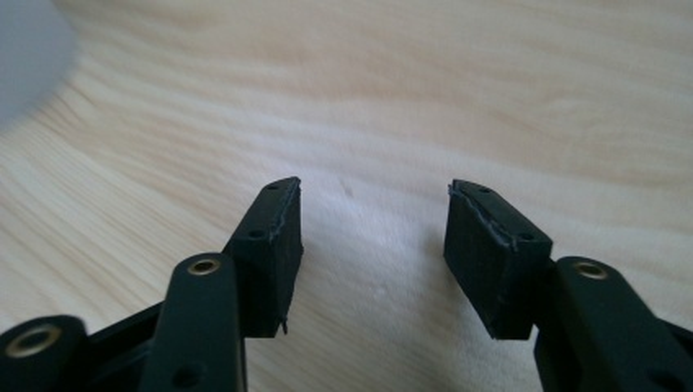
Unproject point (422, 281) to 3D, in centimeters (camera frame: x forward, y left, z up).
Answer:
(10.6, -2.3, -2.6)

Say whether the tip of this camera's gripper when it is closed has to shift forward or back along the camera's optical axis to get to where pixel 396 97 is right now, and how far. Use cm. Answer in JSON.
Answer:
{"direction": "forward", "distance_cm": 2.9}

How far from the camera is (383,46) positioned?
0.156 meters

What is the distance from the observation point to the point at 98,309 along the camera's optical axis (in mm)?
104

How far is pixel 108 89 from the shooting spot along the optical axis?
0.479 ft

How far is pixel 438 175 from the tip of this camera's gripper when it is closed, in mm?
30

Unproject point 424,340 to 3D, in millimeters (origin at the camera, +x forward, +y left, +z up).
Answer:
(99, -22, -40)

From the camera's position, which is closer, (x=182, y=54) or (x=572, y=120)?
(x=572, y=120)

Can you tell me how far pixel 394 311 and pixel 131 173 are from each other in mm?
102

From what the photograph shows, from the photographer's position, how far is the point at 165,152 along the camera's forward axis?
13.0cm

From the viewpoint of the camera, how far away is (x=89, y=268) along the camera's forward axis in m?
0.110

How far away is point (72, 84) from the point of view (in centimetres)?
14.8

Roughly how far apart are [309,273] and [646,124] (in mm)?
137

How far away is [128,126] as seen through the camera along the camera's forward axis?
136 mm

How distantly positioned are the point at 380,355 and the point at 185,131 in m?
0.105

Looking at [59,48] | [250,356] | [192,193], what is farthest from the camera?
[59,48]

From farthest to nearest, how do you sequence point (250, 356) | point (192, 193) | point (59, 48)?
point (59, 48), point (192, 193), point (250, 356)

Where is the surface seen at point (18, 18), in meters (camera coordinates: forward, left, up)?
(0.127, 0.118, 0.064)

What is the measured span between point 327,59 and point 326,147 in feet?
0.152

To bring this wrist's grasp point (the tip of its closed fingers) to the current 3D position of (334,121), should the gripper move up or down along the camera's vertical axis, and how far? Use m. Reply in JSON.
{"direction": "up", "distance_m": 0.035}

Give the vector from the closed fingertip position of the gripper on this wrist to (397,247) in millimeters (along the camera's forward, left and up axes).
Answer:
(-1, -8, -10)

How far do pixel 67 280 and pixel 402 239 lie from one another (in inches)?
4.11

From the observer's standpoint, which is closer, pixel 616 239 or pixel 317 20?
pixel 616 239

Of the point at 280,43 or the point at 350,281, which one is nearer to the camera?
the point at 350,281

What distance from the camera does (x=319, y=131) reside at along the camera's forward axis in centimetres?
13.4

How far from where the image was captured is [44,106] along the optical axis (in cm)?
14.2

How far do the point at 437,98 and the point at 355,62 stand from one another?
3.8cm
